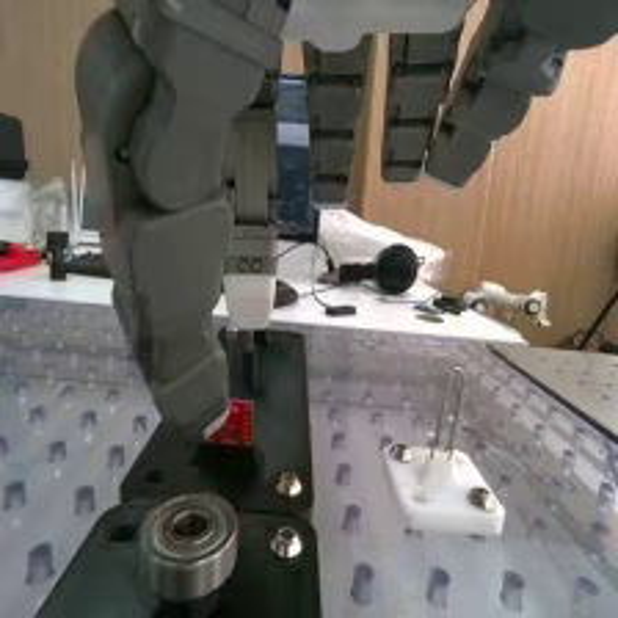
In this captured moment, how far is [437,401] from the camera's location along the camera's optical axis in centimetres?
24.5

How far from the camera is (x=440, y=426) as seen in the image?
0.202 metres

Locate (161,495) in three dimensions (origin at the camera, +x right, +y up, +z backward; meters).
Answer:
(-0.052, -0.049, -0.130)

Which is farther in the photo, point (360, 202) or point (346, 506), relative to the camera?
point (360, 202)

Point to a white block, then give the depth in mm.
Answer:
(445, 489), 148 mm

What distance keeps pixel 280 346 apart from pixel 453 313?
65.8 cm

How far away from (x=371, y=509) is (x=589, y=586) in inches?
2.86

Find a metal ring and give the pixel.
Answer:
[188, 544]

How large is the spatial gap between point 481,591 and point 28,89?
336.2cm

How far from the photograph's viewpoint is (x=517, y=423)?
226 millimetres

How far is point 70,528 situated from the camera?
0.124m

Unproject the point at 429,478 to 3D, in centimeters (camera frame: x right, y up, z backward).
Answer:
(4.7, -5.2, -15.2)

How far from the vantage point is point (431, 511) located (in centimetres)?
13.8

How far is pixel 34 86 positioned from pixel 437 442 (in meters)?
3.287

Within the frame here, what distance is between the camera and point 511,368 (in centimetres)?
32.2

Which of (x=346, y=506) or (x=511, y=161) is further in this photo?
(x=511, y=161)

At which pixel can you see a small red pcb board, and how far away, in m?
(235, 423), 0.146 m

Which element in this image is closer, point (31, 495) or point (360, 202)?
point (31, 495)

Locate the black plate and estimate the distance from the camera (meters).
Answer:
[282,387], 0.216 meters

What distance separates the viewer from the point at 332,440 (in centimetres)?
19.0

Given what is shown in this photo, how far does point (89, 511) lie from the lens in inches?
5.16
